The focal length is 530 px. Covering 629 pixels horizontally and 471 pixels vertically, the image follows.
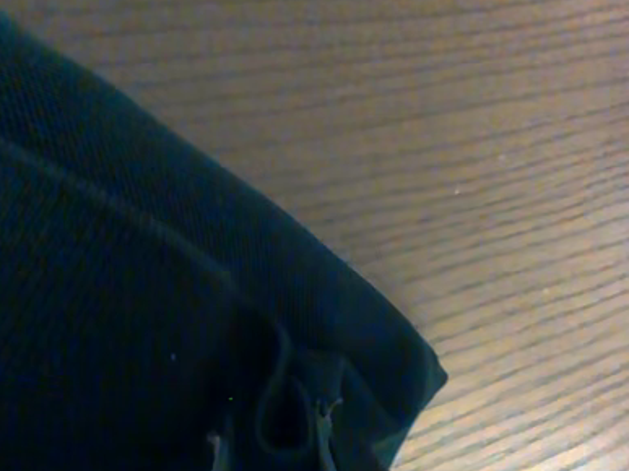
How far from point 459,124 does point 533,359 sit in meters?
0.067

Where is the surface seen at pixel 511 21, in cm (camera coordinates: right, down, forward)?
(4.8, -5.3, 13.6)

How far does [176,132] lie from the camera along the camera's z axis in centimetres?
10.3

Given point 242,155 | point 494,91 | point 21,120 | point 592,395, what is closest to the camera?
point 21,120

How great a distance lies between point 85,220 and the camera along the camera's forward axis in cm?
9.2

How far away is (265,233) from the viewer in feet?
0.348

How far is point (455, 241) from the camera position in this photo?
0.133m

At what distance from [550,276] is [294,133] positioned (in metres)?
0.082

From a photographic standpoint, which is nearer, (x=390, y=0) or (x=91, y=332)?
(x=91, y=332)

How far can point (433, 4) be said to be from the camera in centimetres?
12.6

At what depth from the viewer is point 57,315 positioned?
0.092 metres

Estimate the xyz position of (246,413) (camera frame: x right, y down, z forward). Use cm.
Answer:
(-1.4, 3.5, 10.2)

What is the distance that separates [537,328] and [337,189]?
0.231ft

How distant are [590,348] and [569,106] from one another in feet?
0.221

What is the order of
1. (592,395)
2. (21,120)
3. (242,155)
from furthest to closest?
(592,395), (242,155), (21,120)

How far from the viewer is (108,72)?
0.318 feet

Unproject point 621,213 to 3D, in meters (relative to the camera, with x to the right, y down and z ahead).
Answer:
(0.086, -0.006, 0.157)

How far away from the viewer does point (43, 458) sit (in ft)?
0.302

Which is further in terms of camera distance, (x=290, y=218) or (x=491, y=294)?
(x=491, y=294)

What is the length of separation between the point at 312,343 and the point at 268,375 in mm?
12

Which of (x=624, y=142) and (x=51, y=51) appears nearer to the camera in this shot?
(x=51, y=51)

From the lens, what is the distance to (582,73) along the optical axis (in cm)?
14.7

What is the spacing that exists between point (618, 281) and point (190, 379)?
4.92 inches
